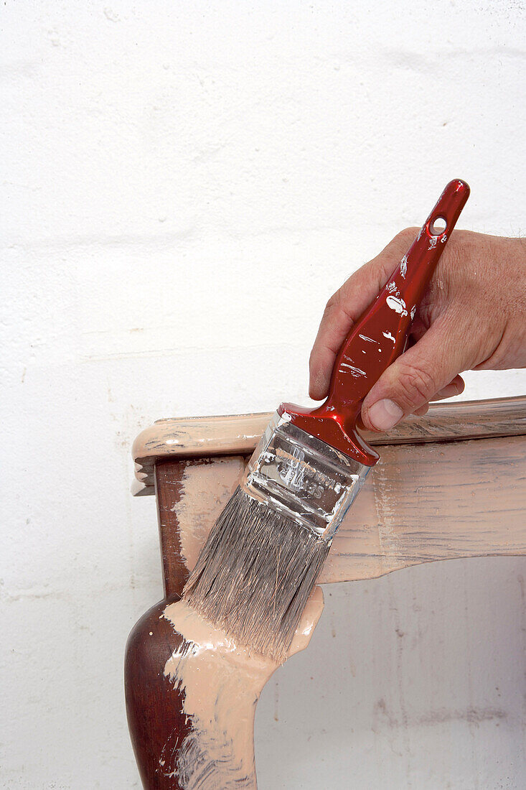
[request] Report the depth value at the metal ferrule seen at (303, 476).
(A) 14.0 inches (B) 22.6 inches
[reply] A
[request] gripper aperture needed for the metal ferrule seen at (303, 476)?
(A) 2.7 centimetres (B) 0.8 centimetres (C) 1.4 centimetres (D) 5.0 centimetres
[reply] D
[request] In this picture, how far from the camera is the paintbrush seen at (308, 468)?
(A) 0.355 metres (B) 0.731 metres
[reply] A
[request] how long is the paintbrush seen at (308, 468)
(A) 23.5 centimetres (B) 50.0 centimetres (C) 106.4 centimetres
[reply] A
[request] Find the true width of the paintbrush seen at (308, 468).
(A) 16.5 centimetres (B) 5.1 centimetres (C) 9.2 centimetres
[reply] B
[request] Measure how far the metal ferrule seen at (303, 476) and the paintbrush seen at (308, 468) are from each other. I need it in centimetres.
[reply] 0.5 centimetres.
